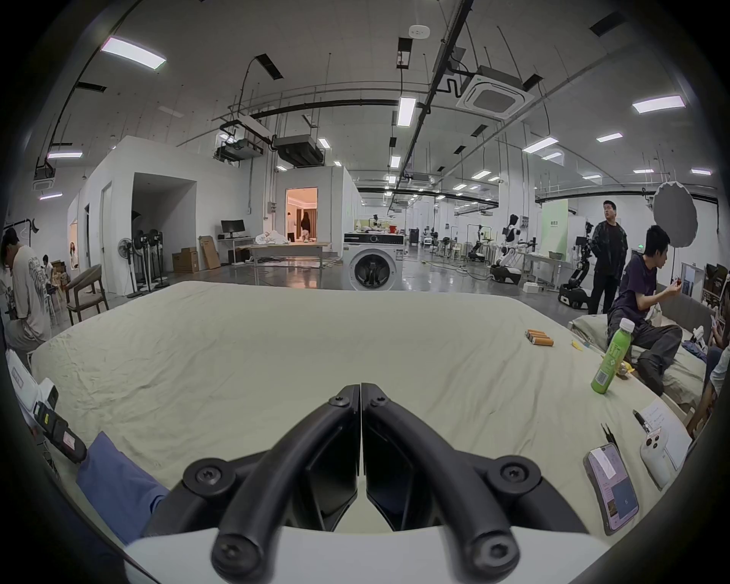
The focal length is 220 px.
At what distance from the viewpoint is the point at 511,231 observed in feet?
12.691

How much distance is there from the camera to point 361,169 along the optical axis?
7.861 m

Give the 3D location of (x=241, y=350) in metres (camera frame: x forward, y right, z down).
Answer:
(0.462, -0.302, 0.142)

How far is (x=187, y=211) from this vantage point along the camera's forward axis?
4.104 meters

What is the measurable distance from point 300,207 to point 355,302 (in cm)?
714.5

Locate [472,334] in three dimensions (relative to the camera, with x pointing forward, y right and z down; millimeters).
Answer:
(590, 320, 126)

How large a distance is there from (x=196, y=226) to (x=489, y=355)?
20.395 ft

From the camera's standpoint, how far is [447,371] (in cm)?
42.3

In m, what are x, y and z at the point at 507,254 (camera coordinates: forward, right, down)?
(4.094, 3.148, -0.849)

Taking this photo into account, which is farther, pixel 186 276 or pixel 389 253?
pixel 186 276

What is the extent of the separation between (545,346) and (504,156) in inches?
300.20

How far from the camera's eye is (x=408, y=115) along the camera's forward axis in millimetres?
3400

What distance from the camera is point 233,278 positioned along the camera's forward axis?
153.51 inches

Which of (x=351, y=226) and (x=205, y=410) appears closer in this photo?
(x=205, y=410)

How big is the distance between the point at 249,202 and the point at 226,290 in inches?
252.76

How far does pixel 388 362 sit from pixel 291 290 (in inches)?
27.82

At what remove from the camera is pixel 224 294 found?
34.99 inches

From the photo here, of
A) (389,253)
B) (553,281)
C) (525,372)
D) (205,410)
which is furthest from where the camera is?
(553,281)

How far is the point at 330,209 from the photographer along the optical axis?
6612 millimetres

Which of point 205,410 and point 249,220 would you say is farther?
point 249,220

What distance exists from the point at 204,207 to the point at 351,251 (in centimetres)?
508.7

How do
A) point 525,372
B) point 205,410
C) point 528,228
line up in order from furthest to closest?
point 528,228 → point 525,372 → point 205,410

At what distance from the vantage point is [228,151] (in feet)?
14.535
